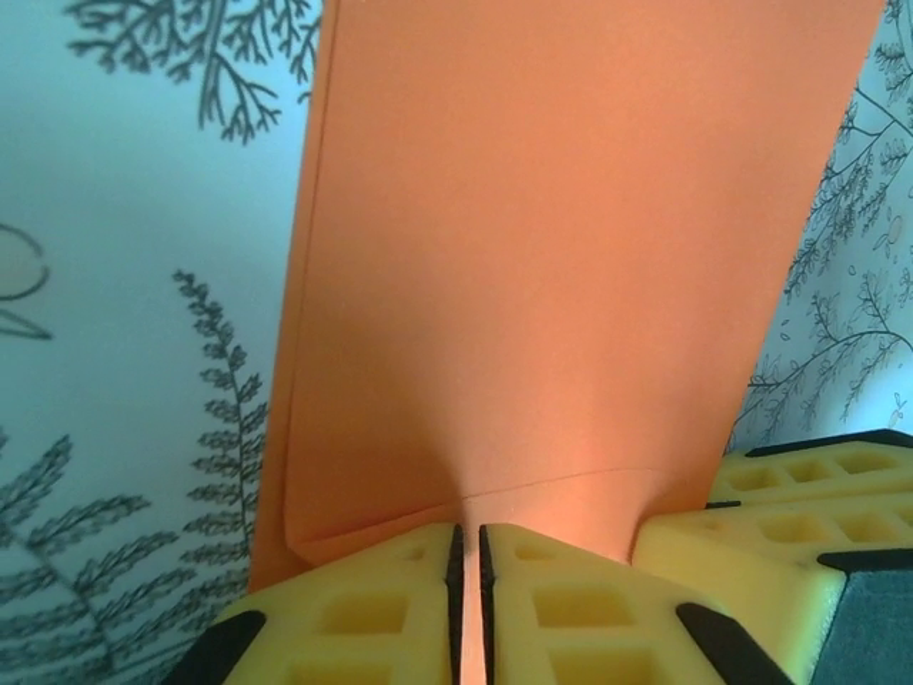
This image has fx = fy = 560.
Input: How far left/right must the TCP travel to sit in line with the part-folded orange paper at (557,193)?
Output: Best guess: 1.3 cm right.
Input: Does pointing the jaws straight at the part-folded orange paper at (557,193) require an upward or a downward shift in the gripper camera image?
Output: It has to go up to point at the part-folded orange paper at (557,193).
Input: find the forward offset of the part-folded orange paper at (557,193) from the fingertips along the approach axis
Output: It's 2.2 cm.
